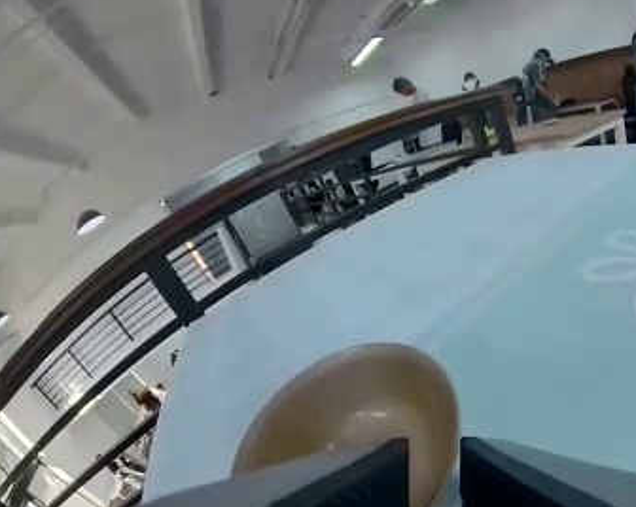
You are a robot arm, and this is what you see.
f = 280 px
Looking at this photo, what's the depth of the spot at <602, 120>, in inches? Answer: It's about 37.3 in away.
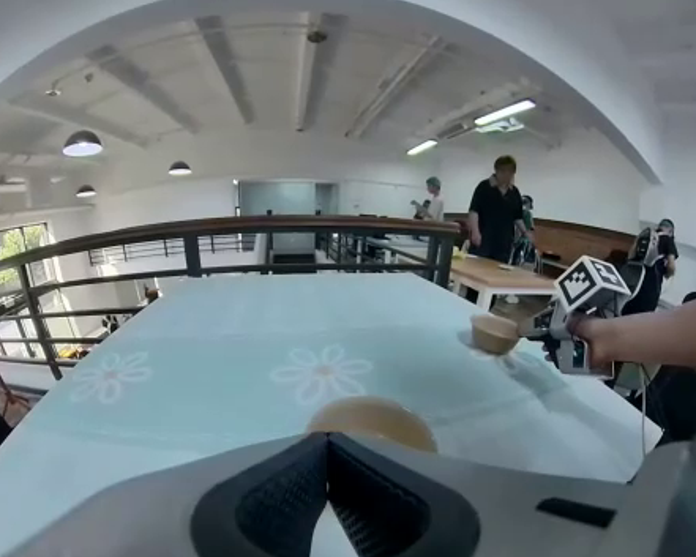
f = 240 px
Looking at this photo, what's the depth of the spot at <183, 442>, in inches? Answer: It's about 7.6 in away.
